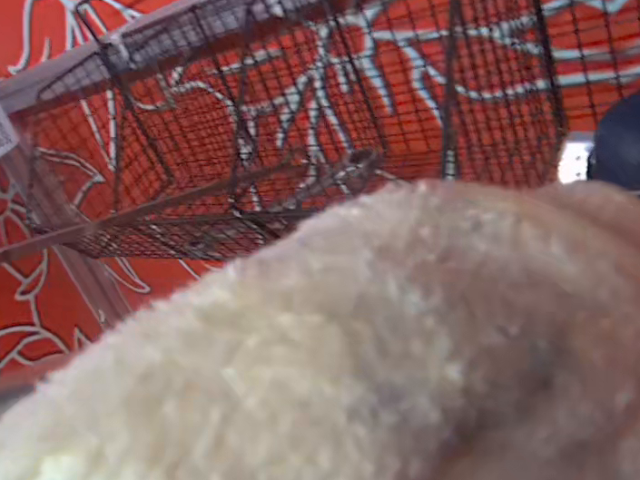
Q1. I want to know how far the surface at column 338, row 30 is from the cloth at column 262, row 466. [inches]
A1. roughly 15.2 in

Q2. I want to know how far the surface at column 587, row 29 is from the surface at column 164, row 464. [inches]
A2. roughly 14.1 in

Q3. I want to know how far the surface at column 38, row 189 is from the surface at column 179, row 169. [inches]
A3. roughly 10.2 in

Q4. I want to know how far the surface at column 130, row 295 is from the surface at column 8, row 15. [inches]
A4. roughly 14.2 in

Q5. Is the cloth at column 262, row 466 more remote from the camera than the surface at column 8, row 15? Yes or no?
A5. no

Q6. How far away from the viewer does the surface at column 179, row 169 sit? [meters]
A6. roughly 0.588 m

